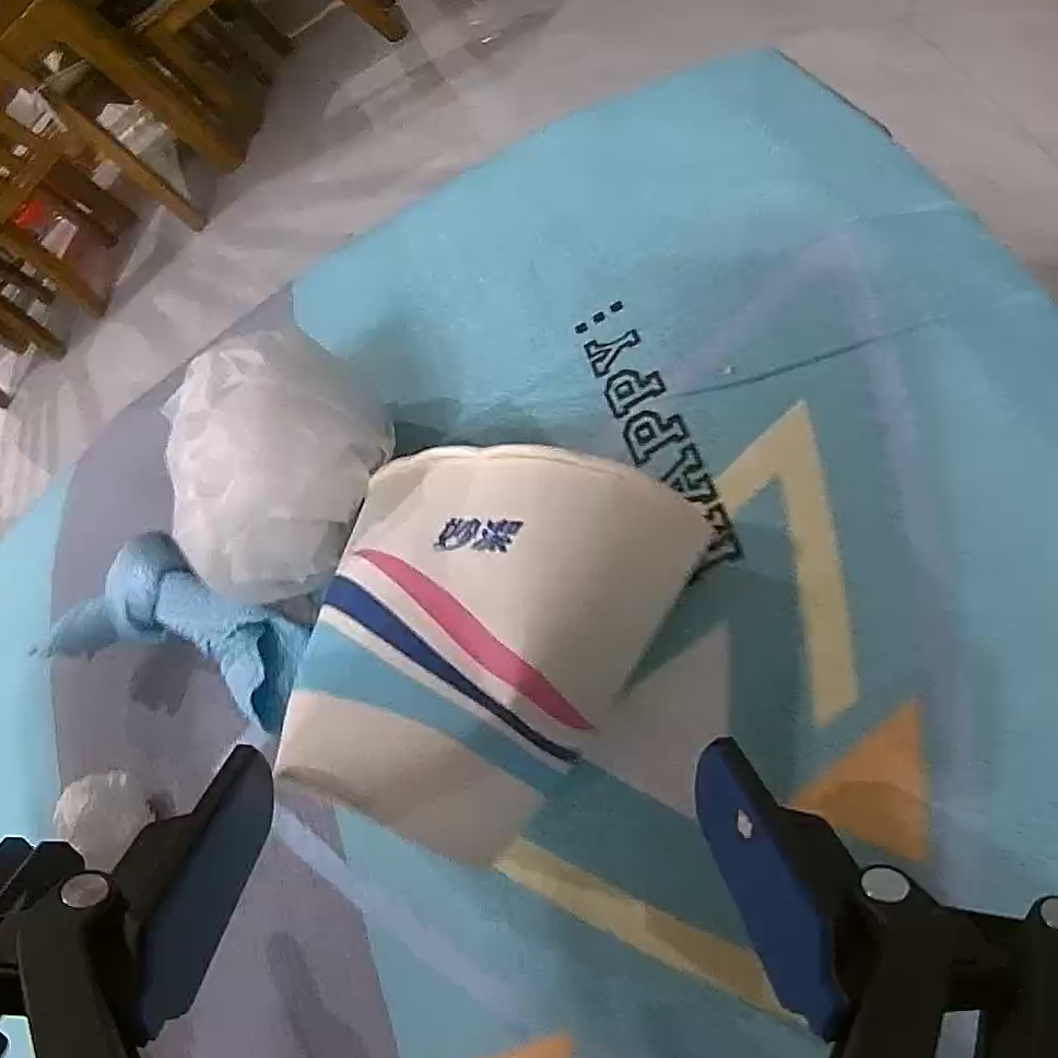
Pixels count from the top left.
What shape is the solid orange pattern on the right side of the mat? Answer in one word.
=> Triangle
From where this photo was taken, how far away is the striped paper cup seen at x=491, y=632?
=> 13.2 centimeters
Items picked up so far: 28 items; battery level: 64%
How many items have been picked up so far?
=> 28 items
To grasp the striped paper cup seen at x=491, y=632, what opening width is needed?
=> 6.9 centimeters
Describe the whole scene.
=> A pale paper cup or tub lies on its side on a patterned mat, between the two jaws of a gripper. Beside it are a crumpled white bundle, a twisted light blue item and a smaller whitish crumpled piece. Wooden furniture stands on a pale floor in the background.
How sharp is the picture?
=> The picture is a little soft and grainy, though the larger printed letters can still be read.
